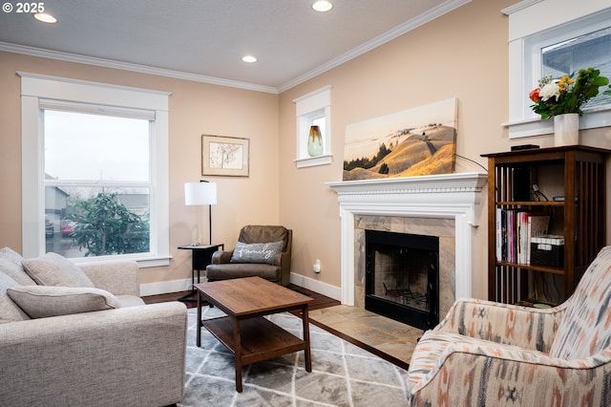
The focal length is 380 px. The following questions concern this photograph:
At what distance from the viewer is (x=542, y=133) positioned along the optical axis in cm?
242

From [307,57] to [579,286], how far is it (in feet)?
11.1

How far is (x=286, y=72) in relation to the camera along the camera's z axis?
4.64 metres

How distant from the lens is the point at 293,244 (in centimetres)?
509

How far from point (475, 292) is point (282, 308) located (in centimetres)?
151

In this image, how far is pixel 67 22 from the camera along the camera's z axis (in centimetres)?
328

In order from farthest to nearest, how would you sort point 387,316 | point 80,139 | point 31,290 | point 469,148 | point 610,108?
point 80,139 → point 387,316 → point 469,148 → point 610,108 → point 31,290

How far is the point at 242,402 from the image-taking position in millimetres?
2121

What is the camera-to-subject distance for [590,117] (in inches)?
87.4

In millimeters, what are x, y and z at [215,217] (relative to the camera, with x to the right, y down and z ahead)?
(-1166, 179, 4914)

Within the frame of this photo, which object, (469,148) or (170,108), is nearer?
(469,148)

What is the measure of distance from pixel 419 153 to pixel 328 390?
2.01 m

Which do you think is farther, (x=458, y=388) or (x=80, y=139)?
(x=80, y=139)

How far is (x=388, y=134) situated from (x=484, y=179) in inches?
42.2

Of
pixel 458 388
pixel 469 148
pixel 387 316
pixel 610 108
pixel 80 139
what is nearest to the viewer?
pixel 458 388

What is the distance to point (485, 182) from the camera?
278cm

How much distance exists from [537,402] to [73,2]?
12.4 ft

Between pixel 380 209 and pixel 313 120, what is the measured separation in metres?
1.80

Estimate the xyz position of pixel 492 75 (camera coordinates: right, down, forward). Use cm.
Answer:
(134, -92, 274)

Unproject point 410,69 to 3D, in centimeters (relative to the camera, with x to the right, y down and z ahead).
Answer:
(94, -120, 339)

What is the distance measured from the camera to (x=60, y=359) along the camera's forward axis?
166 cm

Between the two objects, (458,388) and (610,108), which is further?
(610,108)

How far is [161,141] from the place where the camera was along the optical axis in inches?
179
